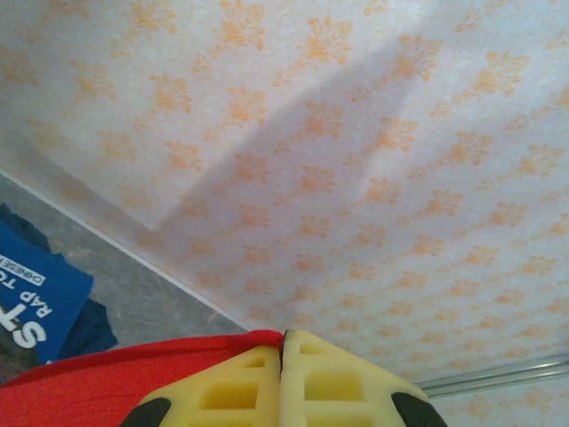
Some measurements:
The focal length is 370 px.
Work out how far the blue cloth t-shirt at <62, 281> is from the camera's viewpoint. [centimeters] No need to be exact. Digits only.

46

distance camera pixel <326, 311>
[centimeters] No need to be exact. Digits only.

75

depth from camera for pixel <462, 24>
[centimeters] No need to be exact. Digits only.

37

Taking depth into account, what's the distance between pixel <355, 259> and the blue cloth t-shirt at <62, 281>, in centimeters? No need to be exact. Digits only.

44

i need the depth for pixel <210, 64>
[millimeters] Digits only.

414

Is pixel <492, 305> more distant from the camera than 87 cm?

no

